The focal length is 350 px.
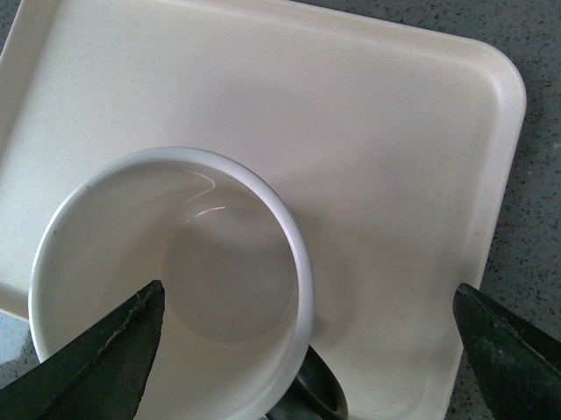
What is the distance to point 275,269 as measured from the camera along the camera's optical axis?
0.189 metres

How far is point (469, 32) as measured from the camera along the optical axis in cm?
19.5

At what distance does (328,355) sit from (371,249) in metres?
0.060

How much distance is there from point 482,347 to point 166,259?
0.516ft

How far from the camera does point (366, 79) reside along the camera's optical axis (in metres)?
0.197

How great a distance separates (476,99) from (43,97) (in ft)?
0.847

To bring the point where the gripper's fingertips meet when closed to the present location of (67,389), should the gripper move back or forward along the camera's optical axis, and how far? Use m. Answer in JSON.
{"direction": "back", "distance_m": 0.040}

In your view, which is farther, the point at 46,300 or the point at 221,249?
the point at 221,249

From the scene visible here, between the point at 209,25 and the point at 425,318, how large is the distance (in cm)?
20.8

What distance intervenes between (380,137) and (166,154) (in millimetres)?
124

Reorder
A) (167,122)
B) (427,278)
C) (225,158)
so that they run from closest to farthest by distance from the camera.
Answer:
(225,158) < (427,278) < (167,122)

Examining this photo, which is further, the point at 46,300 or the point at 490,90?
the point at 490,90

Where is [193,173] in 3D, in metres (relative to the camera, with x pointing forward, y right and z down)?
(0.129, -0.032, -0.015)

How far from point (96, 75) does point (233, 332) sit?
6.94 inches

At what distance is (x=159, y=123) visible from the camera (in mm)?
206

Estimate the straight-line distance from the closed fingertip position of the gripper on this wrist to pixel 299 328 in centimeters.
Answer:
1.2

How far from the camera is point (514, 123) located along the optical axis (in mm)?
178

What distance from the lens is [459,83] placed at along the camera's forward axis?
0.627ft

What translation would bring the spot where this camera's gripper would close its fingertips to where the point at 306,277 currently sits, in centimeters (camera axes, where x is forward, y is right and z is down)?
(0.3, 0.0, -0.4)

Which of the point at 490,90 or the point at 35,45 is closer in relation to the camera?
the point at 490,90

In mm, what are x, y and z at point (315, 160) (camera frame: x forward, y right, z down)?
(195, 19, -30)

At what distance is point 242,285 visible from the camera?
189 mm

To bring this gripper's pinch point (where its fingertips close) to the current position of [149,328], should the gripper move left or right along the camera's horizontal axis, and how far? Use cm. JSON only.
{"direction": "left", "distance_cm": 4.1}

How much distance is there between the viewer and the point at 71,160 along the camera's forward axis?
210mm

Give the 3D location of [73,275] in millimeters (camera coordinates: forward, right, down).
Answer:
(123, -74, 22)

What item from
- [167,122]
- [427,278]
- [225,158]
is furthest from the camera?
[167,122]

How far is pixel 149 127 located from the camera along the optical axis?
0.207m
